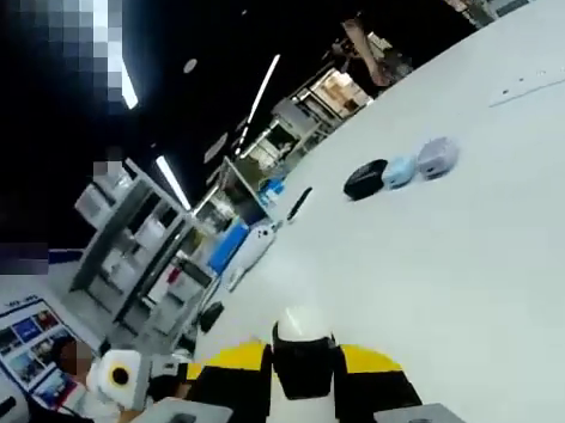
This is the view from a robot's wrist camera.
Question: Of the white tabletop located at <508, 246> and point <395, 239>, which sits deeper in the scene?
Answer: point <395, 239>

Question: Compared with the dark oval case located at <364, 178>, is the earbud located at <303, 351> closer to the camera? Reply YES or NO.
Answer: YES

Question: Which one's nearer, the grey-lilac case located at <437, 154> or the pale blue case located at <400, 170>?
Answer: grey-lilac case

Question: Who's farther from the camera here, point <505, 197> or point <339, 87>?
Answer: point <339, 87>

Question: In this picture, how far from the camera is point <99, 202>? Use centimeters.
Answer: 195.7

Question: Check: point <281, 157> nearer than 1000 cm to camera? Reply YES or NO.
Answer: YES

